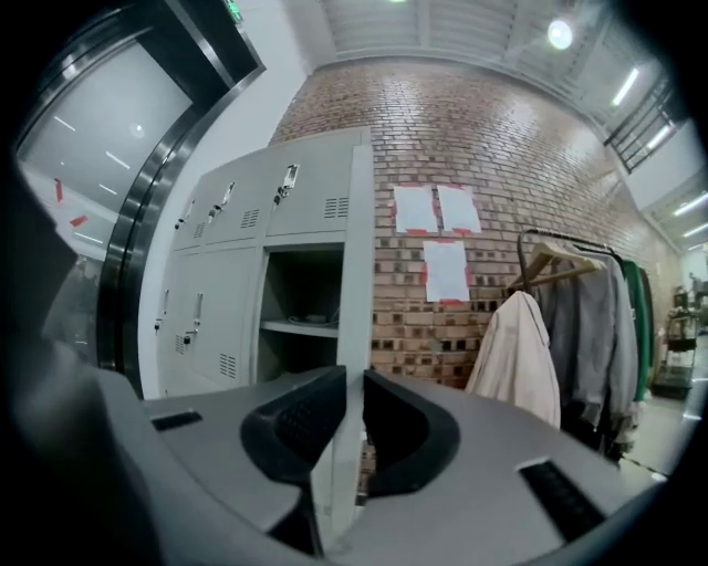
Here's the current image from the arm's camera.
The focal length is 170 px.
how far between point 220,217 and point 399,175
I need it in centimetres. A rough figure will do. roughly 95 cm
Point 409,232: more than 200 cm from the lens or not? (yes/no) no
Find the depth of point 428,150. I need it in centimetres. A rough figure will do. roughly 90 cm
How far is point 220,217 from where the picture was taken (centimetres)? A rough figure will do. roughly 49 cm
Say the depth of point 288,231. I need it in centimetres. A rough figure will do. roughly 42 cm
